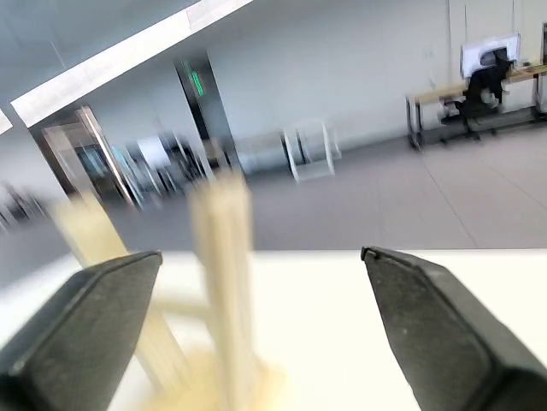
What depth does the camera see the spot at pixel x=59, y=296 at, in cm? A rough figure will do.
It's roughly 6 cm from the lens.

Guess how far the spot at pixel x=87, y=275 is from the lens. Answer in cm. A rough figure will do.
Somewhere near 7 cm.

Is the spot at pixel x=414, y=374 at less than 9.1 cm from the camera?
yes

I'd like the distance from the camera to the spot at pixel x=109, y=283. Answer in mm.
Looks like 70 mm.

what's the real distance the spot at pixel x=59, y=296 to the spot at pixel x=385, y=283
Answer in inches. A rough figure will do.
roughly 4 in

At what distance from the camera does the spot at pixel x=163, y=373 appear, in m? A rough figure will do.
0.26 m, roughly.

